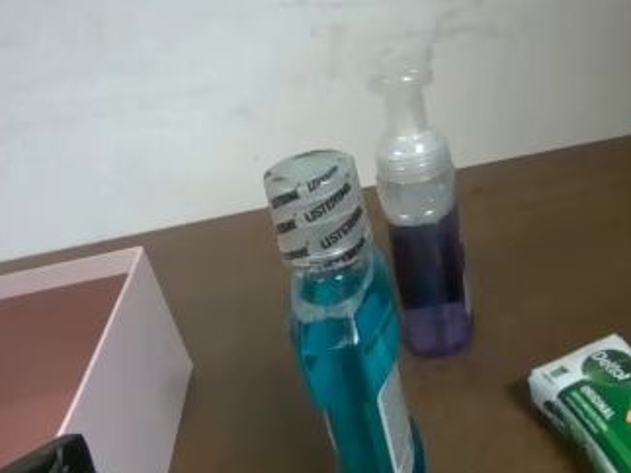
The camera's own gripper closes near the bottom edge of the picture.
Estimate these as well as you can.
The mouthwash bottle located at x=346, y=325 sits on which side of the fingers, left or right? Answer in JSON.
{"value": "left"}
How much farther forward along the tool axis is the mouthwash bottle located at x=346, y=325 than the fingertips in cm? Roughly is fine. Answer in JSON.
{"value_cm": 11}
